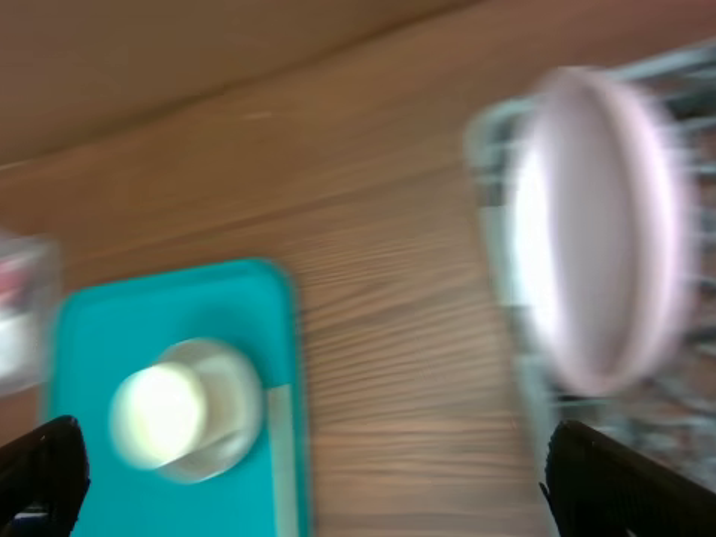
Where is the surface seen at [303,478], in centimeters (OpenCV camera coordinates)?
(-4.8, 18.3, 42.0)

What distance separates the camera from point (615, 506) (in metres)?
0.078

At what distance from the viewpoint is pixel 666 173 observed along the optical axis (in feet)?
0.663

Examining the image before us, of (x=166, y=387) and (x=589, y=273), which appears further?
(x=166, y=387)

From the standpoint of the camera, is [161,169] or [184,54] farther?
[161,169]

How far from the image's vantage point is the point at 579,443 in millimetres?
88

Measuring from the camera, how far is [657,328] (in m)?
0.215

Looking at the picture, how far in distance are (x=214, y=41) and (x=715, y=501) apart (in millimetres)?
503

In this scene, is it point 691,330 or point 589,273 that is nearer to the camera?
point 589,273

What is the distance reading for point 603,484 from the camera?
8.0 cm

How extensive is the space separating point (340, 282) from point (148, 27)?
29.7 cm

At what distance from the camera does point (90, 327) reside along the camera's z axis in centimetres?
52.7

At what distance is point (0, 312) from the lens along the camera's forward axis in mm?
549

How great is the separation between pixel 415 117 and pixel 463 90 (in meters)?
0.048

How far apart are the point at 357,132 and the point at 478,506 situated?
34.5cm

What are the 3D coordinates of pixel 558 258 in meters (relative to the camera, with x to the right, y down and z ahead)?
(0.117, -0.006, 0.295)

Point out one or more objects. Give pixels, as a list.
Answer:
- pale pink plate (595,231)

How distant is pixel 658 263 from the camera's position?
204mm
